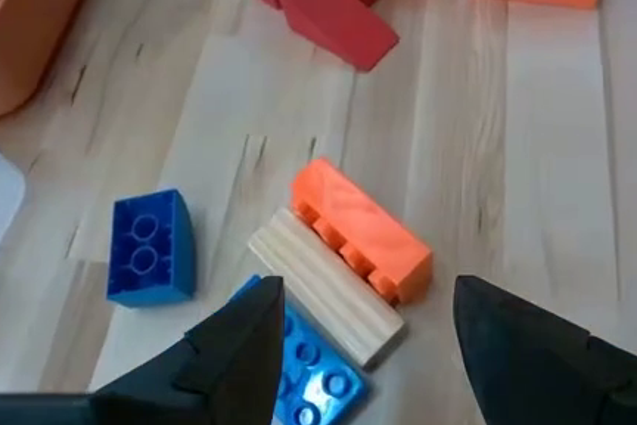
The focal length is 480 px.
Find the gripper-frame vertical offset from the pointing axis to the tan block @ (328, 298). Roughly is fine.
Down by 4 cm
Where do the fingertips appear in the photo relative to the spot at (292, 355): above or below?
Above
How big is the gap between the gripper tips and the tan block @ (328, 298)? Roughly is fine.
9 cm
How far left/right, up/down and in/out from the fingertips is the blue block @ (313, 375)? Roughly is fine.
Left by 1 cm, down by 6 cm, forward by 5 cm
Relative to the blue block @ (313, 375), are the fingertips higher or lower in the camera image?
Higher
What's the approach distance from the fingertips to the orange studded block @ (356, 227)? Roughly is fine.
8 cm
